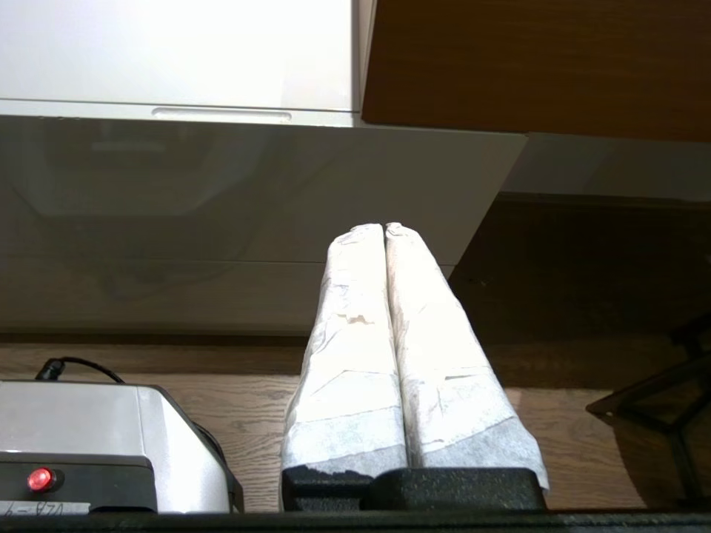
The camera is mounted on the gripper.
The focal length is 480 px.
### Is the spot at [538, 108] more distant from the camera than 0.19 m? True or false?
True.

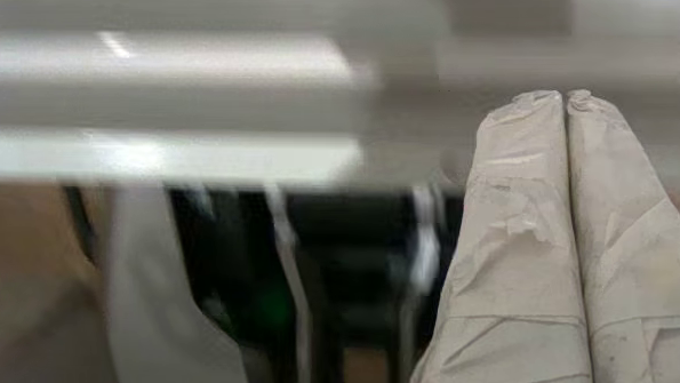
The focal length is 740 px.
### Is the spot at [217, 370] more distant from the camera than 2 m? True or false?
False.

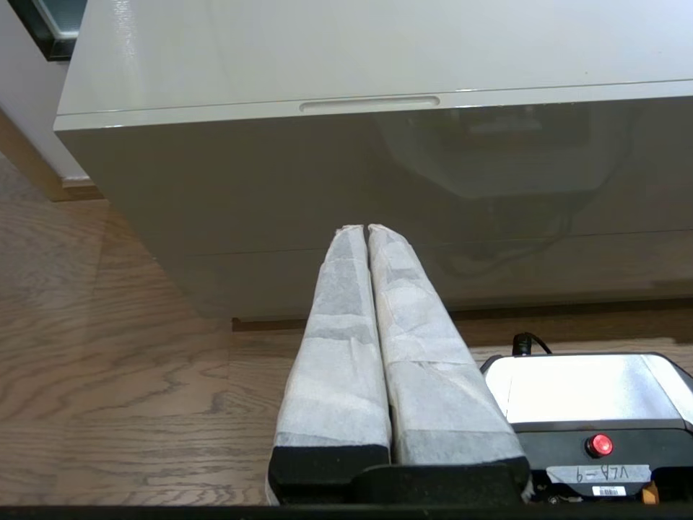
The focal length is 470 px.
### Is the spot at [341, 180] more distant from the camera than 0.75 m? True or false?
False.

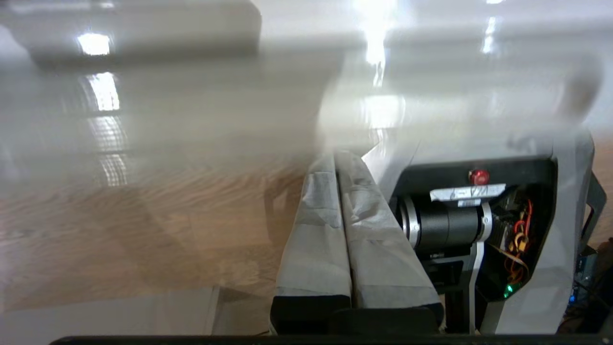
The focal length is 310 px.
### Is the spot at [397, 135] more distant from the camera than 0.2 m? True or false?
True.

